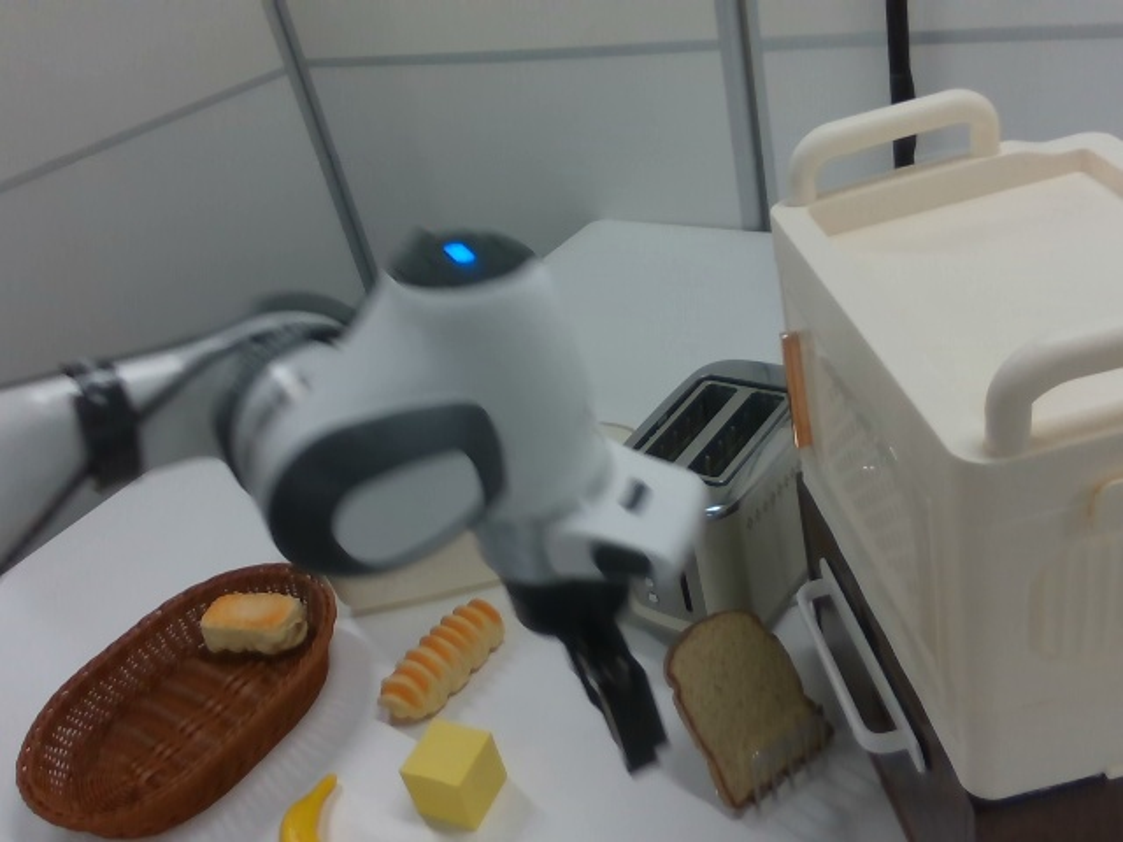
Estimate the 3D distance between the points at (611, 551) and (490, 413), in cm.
10.4
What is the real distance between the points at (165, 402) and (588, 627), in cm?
25.6
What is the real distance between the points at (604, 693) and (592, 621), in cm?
4.0
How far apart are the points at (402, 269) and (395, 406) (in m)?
0.065
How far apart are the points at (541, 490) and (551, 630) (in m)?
0.110
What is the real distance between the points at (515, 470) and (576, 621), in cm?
12.1
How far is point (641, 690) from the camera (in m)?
0.594
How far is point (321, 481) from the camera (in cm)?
46.3
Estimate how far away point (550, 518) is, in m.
0.539
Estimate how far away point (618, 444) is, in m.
0.584
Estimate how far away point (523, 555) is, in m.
0.555
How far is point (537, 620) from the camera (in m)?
0.600
